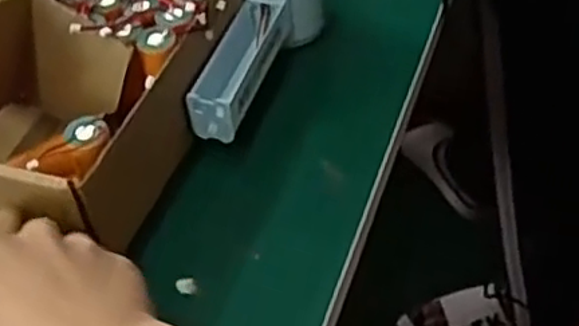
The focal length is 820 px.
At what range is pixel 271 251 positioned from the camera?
41.9cm

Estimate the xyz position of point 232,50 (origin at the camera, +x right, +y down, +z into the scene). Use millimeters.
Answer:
(-34, -68, 490)

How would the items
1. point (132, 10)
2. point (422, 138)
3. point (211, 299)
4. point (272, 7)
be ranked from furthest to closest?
point (422, 138), point (272, 7), point (132, 10), point (211, 299)

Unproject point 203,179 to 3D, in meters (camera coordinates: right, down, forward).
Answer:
(-0.049, 0.009, 0.461)

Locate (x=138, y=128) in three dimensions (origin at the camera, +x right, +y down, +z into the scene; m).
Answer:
(-0.076, -0.018, 0.410)

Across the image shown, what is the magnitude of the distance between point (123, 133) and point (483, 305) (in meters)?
0.86

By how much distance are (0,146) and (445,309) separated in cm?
82.8

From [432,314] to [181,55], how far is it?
0.84 meters

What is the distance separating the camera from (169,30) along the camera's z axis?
437 millimetres

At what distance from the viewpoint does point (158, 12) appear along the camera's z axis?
45.0 centimetres

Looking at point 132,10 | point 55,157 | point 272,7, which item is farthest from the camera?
point 272,7

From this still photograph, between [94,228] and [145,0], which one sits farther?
[145,0]

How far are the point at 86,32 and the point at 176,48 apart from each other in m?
0.05

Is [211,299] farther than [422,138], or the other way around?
[422,138]

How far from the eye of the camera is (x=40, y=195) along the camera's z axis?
38.9 cm

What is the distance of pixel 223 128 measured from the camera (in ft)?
1.49

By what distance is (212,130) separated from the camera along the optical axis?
1.508 feet

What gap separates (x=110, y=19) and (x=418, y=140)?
3.430 ft

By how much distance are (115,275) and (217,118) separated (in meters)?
0.15

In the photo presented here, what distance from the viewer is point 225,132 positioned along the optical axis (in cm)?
45.6

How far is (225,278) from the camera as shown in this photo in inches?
16.33

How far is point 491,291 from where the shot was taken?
1.16 metres

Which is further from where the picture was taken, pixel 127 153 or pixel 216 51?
pixel 216 51
